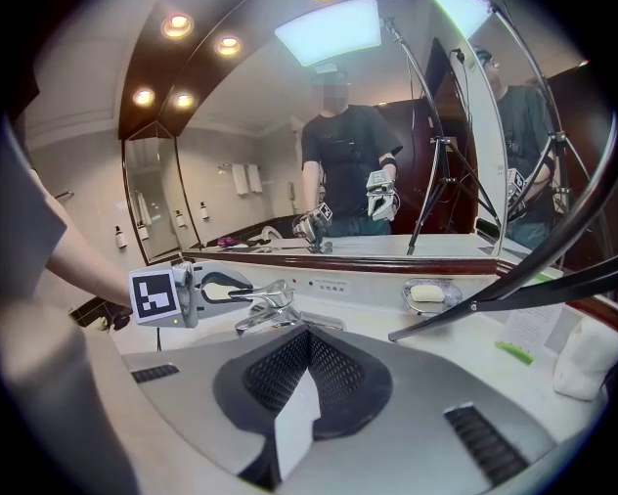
How far does the spot at (355, 169) lie from the point of view of this shot?
(a) 1.47 meters
(b) 0.73 meters
(b) 0.73 meters
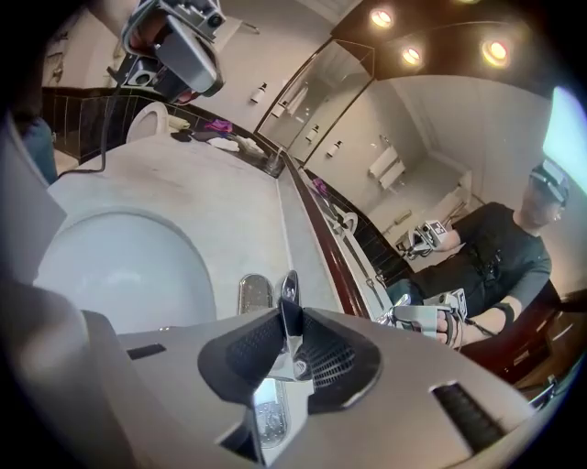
How far does the spot at (382, 158) lie from the point of view of this shot?
(a) 0.42 meters
(b) 1.19 meters
(c) 0.71 meters
(d) 1.99 meters
(b) 1.19 meters
